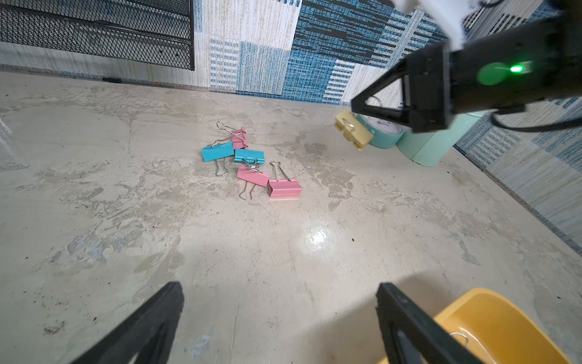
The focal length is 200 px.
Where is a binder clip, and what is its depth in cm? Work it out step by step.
Position in the image: (251, 156)
Opposite edges: (234, 154), (264, 158)
Apparent size = √((264 − 234)² + (158 − 154)²) = 30 px
Real size ≈ 5.1 cm
Depth = focal length × real size ÷ apparent size = 200 × 5.1 ÷ 30 = 34.0 cm
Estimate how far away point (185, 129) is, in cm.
37.7
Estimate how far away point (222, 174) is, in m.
0.326
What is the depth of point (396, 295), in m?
0.082
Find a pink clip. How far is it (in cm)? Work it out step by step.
Position in the image: (247, 173)
Opposite edges: (237, 170), (268, 181)
Apparent size = √((268 − 237)² + (181 − 170)²) = 33 px
Real size ≈ 5.2 cm
Depth = focal length × real size ÷ apparent size = 200 × 5.2 ÷ 33 = 31.5 cm
